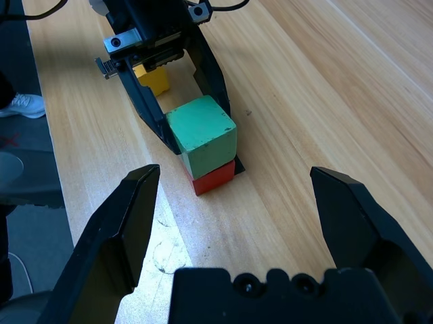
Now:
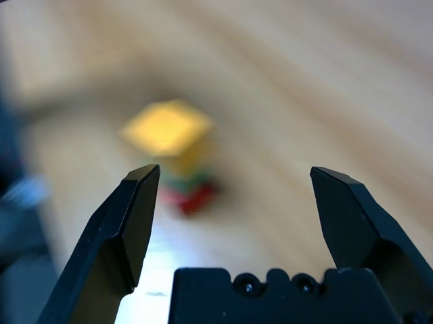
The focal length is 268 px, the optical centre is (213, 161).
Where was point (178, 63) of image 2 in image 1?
hidden
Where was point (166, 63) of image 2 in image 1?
hidden
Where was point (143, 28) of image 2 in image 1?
out of view
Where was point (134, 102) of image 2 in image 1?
hidden
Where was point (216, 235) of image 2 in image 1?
[226, 213]
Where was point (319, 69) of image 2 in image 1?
[359, 44]
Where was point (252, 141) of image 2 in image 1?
[275, 116]
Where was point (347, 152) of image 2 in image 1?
[378, 142]
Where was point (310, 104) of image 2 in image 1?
[343, 82]
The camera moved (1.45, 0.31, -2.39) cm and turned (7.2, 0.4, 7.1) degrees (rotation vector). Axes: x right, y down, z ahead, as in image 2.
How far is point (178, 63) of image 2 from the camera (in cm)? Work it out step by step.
Match in image 1: hidden, so can't triangulate
Depth ~ 42.3 cm
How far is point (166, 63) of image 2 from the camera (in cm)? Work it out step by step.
Match in image 1: hidden, so can't triangulate
Depth ~ 42.4 cm
